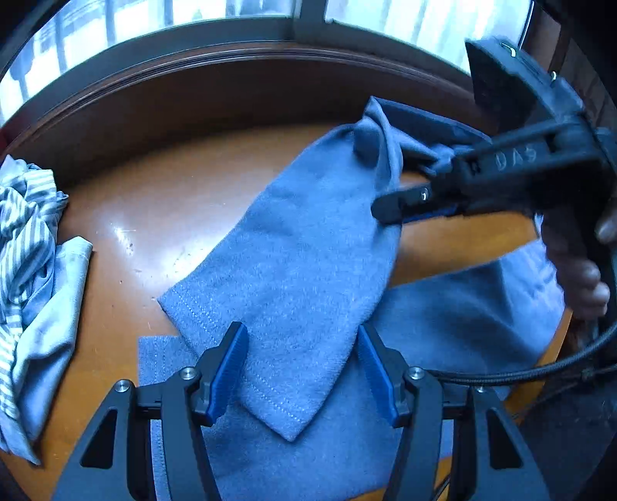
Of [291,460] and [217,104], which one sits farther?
[217,104]

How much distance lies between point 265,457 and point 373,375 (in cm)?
8.0

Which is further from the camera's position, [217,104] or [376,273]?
[217,104]

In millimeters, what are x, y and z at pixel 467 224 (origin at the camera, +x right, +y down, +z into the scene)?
(183, -37, 221)

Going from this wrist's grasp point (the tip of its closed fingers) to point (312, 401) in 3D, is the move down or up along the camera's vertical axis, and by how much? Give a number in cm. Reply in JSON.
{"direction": "down", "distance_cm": 4.0}

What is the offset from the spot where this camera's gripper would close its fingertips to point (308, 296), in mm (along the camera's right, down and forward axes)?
(2, -11, 13)

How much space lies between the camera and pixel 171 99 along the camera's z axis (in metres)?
0.188

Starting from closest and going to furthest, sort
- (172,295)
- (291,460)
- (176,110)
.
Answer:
(291,460), (172,295), (176,110)

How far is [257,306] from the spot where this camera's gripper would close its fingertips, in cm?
3.0

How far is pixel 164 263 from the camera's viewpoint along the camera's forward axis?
0.563 feet

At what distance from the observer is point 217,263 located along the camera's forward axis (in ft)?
0.511

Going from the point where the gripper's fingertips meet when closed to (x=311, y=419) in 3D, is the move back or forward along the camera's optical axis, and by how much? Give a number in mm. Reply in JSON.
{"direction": "back", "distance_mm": 27}

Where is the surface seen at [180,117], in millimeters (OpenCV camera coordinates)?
(-143, -160, 210)

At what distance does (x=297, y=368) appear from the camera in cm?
11.7

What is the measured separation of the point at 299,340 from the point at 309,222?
3.41 inches

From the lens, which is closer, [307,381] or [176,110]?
[307,381]

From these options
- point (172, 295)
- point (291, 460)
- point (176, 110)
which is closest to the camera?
point (291, 460)

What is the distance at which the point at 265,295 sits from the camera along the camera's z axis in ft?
0.470

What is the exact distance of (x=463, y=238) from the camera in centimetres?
21.0

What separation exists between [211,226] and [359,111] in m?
0.249

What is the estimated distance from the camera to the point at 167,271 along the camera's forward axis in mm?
168

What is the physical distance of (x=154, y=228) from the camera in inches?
7.31

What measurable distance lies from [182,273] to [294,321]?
3.87 inches

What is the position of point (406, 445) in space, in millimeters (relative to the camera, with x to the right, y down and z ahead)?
(29, 53, 47)

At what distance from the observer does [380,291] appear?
138mm

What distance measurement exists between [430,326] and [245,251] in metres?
0.139

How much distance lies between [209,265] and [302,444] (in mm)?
129
